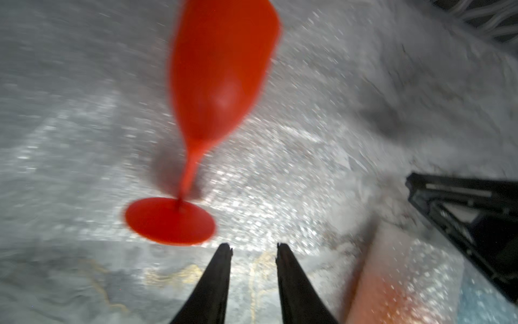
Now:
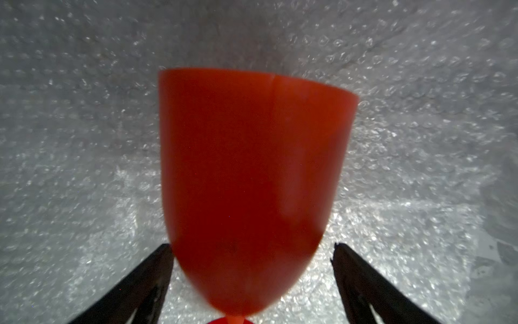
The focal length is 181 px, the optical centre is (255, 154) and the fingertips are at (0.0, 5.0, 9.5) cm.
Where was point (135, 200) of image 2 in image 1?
[118, 83]
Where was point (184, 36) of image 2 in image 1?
out of view
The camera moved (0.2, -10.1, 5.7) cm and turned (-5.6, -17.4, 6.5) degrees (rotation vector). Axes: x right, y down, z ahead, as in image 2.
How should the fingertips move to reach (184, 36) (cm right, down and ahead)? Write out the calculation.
Match in image 1: out of view, so can't triangulate
Depth by eye ≈ 12.2 cm
Right of the camera ≈ -4.8 cm
Down from the camera ≈ -7.5 cm
Offset = (right, down, depth) − fingertips = (-4.8, -7.5, 12.2) − (0.0, 5.0, 9.5) = (-4.8, -12.5, 2.7) cm
Between the fingers? no
